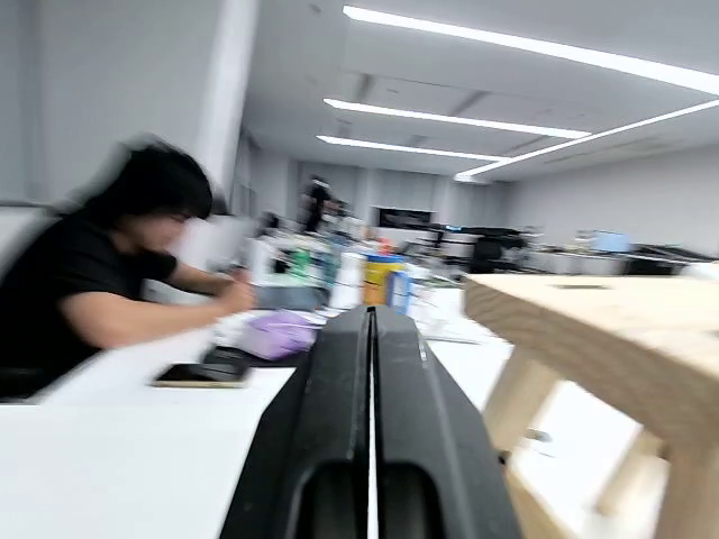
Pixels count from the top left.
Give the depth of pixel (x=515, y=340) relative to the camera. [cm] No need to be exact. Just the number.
16
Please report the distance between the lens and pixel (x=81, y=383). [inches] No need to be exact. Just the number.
20
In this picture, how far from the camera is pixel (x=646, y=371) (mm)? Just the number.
113
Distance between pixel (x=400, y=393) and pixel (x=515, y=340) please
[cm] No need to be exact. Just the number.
12
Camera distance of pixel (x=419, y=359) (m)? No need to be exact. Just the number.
0.07
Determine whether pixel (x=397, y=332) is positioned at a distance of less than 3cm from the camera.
No.
